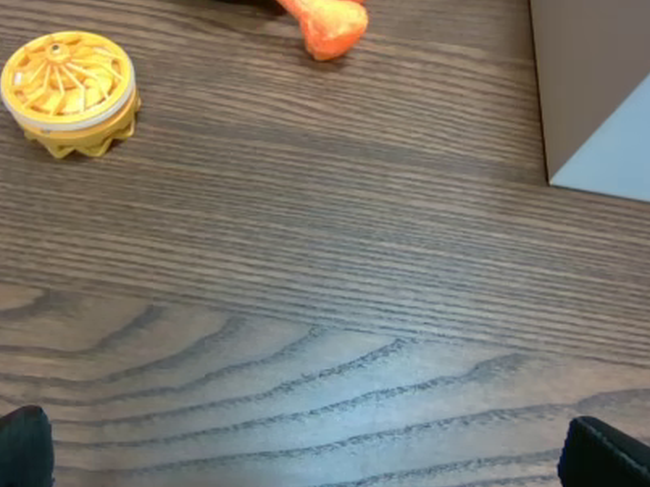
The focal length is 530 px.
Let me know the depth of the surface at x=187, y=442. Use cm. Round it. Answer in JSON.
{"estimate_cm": 17}
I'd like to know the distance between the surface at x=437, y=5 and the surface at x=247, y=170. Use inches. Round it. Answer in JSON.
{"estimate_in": 6}
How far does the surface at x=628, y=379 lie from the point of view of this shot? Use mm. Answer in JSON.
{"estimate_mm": 207}
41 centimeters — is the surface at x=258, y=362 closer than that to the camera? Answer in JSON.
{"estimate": true}
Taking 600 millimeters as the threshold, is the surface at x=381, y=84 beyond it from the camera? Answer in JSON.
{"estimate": false}
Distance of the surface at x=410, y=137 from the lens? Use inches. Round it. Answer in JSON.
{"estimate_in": 10}
